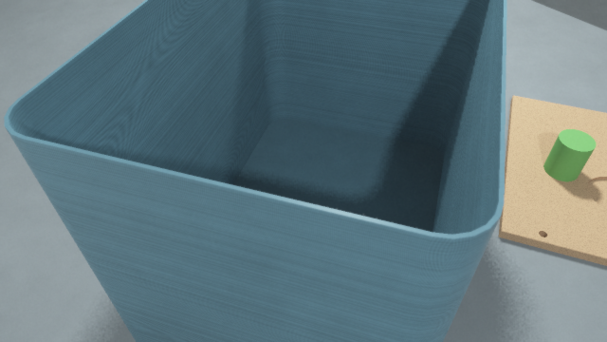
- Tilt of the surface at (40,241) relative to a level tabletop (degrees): 0°
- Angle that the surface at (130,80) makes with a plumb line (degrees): 0°
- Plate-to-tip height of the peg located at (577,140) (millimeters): 38 mm
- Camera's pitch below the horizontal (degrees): 45°
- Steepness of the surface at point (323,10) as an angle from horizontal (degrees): 90°
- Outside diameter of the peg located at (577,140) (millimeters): 31 mm
